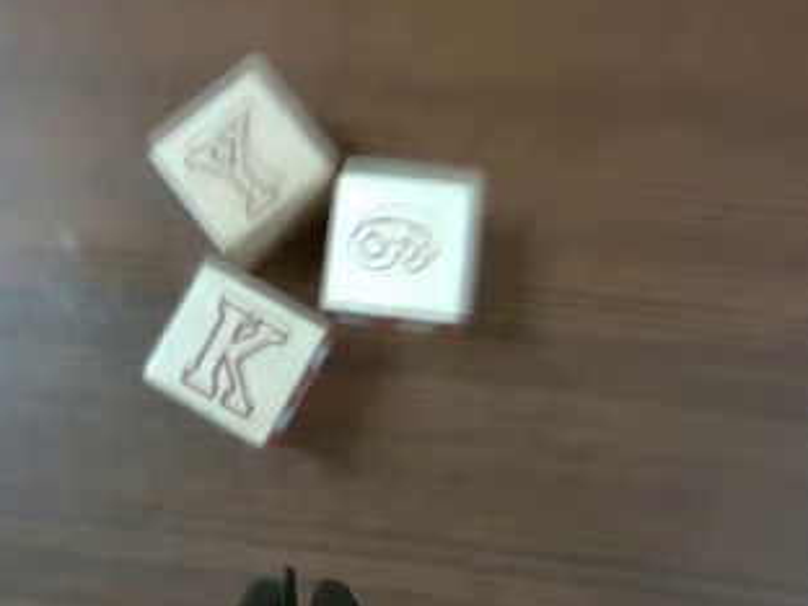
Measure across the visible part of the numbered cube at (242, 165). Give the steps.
Actual span ≈ 3.3 cm
Edge pixels: (188, 208), (307, 116)
Span in the image = √((307 − 188)² + (208 − 116)²) = 150 px
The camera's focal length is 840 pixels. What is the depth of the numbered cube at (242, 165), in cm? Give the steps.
Depth = focal length × actual span / span in the image = 840 × 3.3 / 150 = 18.5 cm
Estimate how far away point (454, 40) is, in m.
0.21
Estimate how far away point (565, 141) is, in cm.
20.8
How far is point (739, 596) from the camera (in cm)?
19.2
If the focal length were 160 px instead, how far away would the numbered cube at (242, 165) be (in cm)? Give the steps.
Depth = focal length × actual span / span in the image = 160 × 3.3 / 150 = 3.5 cm
